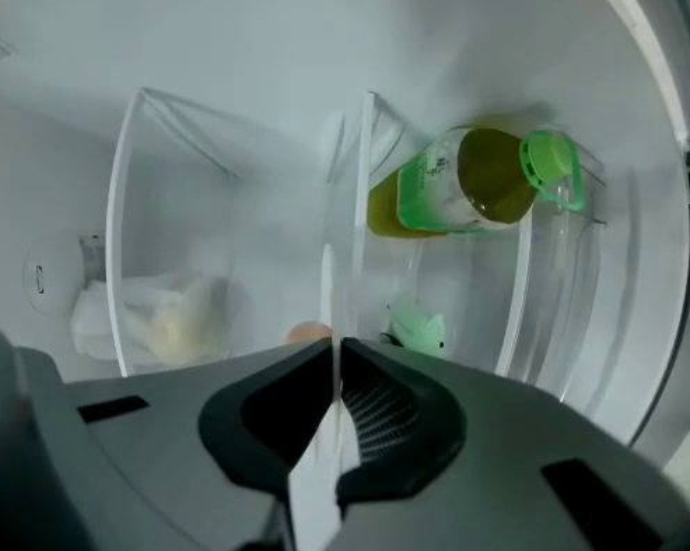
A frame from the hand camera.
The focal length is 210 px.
- What's nearer the camera in this picture, the spot at (444, 98) or the spot at (186, 179)? Answer in JSON.
- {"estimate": "spot at (444, 98)"}
- Tell me the distance from the viewpoint to the spot at (498, 95). [inches] Round it. Answer in JSON.
- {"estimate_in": 4}
- Please report the distance between the lens and the spot at (445, 283). [inches] Round it. Answer in JSON.
- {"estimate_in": 18}
- So how far away from us is the spot at (221, 73) in this picture? [inches] Round it. Answer in JSON.
- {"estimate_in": 4}
- how far away is the spot at (231, 120) from the camera in this shot
[inches] Round it. Answer in JSON.
- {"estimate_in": 7}
- Could you estimate how far the spot at (386, 95) is from the camera? [inches] Round it. Answer in JSON.
- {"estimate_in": 5}
